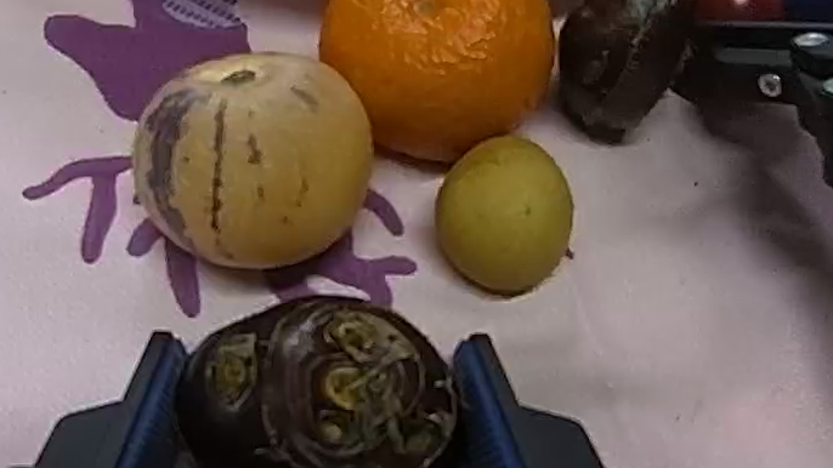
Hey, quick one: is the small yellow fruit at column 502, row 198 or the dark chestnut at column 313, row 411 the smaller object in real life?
small yellow fruit
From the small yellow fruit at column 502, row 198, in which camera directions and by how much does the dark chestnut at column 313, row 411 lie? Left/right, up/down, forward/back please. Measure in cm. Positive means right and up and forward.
(-3.2, -2.8, -2.6)
